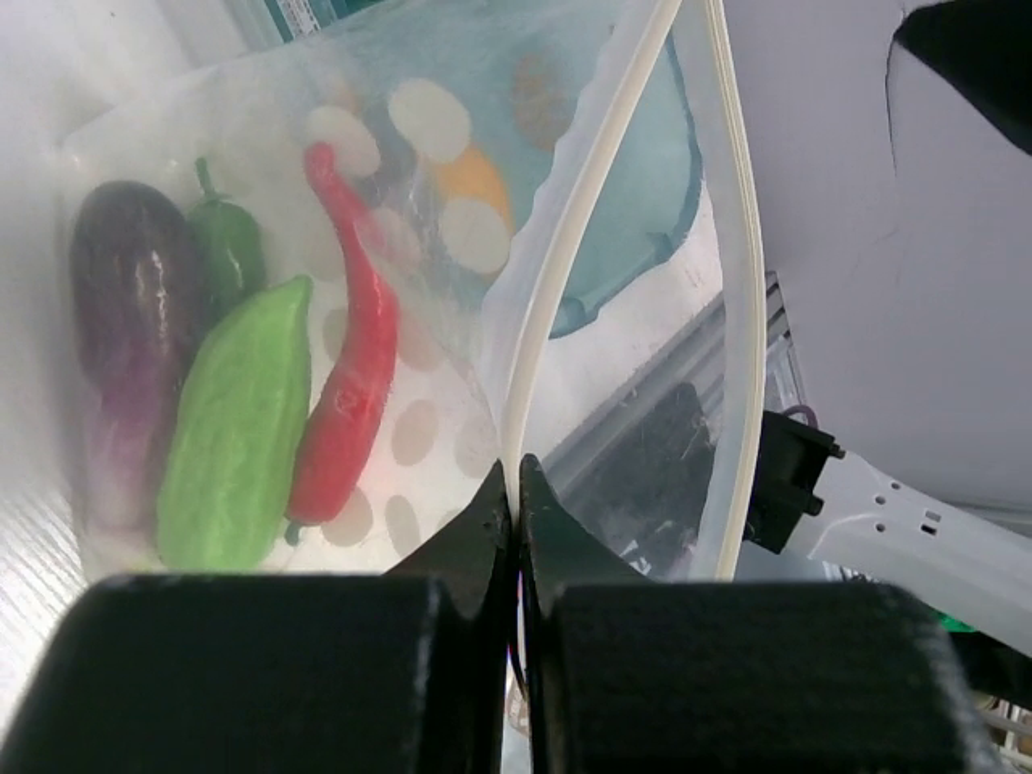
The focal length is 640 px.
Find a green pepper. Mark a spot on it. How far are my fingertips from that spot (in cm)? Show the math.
Where the fingertips would meet: pixel (510, 458), depth ≈ 14.9 cm
Green pepper: pixel (228, 234), depth ≈ 32.8 cm
Forward = object depth - fingertip depth = 32.8 - 14.9 = 17.9 cm
Right of the fingertips ≈ -14.7 cm
Down from the fingertips ≈ -9.3 cm
Total distance = sqrt(forward^2 + right^2 + down^2) = sqrt(17.9^2 + (-14.7)^2 + (-9.3)^2) = 25.0 cm
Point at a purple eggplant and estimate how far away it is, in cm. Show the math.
Pixel: (141, 299)
Opposite edges: (79, 357), (196, 349)
Span in pixels = sqrt((196 - 79)^2 + (357 - 349)^2) = 117 px
True span ≈ 5.2 cm
Distance from the camera = focal length * true span / span in pixels = 640 * 5.2 / 117 = 28.4 cm
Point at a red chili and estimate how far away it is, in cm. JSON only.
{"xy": [342, 428], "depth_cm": 34.3}
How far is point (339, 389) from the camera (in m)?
0.34
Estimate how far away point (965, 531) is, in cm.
35.8
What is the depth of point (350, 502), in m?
0.35
